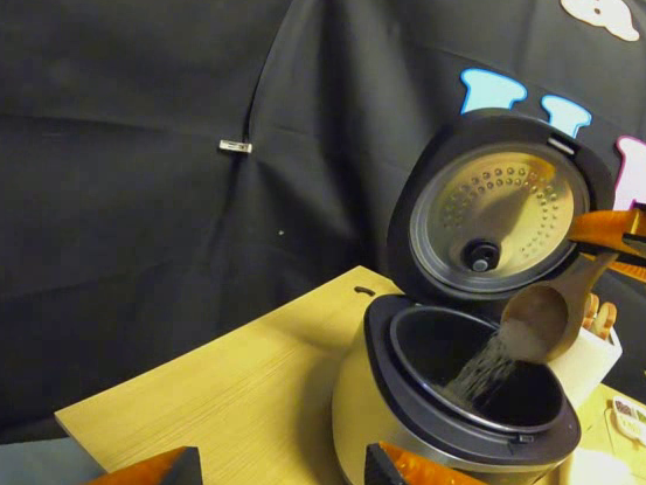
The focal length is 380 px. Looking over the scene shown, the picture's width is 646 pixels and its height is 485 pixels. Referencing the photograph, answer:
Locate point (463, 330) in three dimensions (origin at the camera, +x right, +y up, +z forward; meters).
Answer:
(0.169, -0.113, 0.410)

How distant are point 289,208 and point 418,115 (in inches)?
17.34

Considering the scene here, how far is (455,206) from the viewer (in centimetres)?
37.1

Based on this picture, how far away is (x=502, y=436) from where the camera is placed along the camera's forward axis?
22.4 centimetres

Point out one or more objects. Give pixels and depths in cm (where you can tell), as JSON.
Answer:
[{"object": "wooden spoon", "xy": [541, 317]}, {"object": "counter", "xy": [238, 414], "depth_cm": 35.3}, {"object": "chopstick holder", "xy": [589, 355], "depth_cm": 48.6}, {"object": "rice cooker", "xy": [451, 410], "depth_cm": 23.8}]

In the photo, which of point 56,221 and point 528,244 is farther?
point 56,221

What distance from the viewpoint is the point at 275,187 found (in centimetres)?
100.0

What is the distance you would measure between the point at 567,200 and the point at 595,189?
0.037 meters

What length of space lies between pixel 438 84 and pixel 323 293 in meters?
0.645

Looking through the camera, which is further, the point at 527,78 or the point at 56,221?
the point at 527,78

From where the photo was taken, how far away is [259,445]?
0.318 m

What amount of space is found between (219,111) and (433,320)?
755 mm

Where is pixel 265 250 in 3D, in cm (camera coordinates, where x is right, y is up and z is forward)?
(-15.8, -2.5, 102.3)

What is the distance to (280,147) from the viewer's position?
3.218 feet

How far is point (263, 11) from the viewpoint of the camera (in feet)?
2.660

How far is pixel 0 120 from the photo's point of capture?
0.399 m

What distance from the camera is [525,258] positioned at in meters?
0.396

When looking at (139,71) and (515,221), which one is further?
(139,71)
